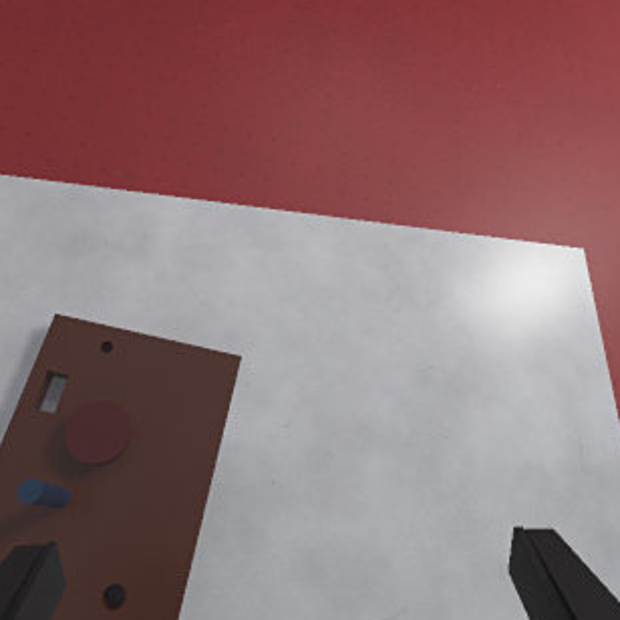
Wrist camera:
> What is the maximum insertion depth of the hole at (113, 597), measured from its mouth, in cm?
roughly 1 cm
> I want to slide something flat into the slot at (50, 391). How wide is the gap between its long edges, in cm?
roughly 1 cm
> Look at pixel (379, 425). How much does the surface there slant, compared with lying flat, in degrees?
roughly 0°
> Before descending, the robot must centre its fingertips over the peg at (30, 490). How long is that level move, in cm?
roughly 8 cm
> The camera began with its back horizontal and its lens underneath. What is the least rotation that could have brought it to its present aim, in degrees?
roughly 24°
